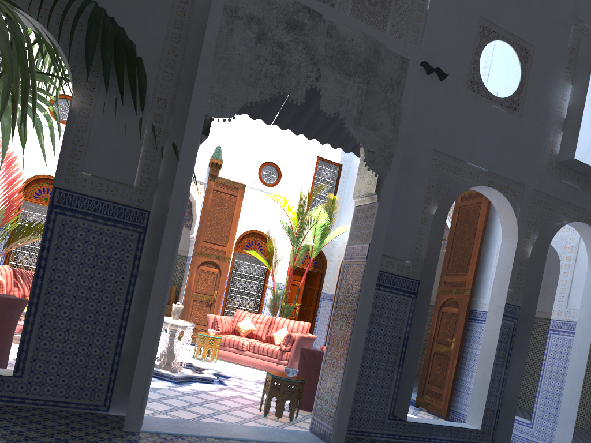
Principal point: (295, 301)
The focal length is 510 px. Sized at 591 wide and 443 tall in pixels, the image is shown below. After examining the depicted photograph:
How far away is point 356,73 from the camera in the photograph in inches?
111

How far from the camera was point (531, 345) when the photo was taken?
7277 mm

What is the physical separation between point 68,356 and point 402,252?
6.96ft

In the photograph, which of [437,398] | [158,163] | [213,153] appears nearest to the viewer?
[158,163]

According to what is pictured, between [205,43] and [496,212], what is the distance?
3.76m

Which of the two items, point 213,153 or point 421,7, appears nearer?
point 421,7

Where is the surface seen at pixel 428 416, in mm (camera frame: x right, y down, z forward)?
(1421, 1228, 5402)

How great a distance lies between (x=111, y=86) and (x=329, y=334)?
72.7 inches

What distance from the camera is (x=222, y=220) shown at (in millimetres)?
7516

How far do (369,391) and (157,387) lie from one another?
1.73 m

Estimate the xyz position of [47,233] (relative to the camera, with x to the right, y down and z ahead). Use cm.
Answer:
(-124, -34, 252)

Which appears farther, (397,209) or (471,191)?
(471,191)

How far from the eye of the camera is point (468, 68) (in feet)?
11.4

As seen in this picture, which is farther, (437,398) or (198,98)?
(437,398)

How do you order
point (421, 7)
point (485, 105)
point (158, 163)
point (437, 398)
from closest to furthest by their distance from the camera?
point (158, 163)
point (421, 7)
point (485, 105)
point (437, 398)

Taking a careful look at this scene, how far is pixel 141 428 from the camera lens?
2.49 meters

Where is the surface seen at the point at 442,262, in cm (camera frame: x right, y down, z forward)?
(272, -72, 938)

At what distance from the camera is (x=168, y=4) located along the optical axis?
2.67m

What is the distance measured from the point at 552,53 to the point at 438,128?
1.23 m

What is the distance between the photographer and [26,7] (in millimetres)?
2420

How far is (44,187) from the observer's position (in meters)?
6.62

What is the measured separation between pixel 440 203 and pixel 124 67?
2.14 metres

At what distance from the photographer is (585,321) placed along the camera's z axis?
13.3ft
